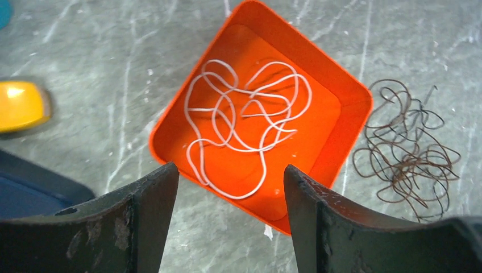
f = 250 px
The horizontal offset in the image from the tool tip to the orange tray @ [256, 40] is 0.024 m to the right.
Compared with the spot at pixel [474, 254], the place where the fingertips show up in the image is higher.
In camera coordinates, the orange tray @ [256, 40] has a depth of 0.296 m.
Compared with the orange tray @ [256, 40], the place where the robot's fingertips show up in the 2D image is lower.
